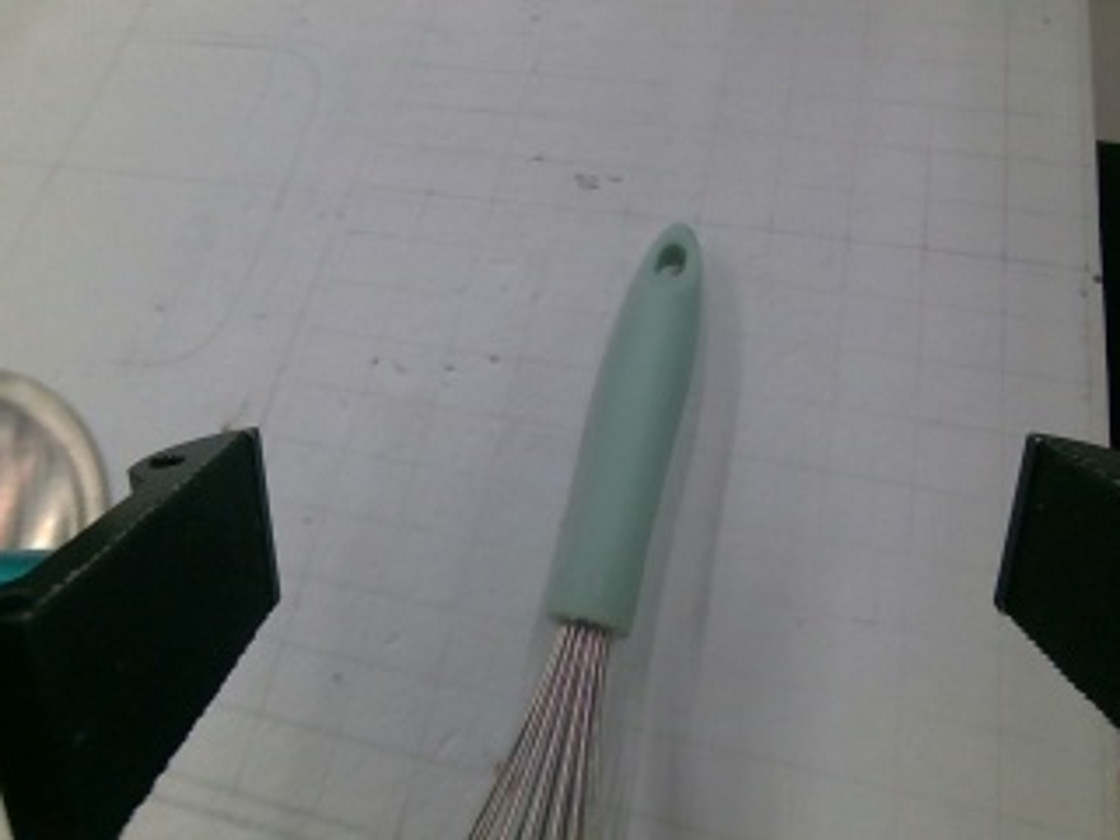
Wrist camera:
> Width across the pale green handle, please.
25 mm
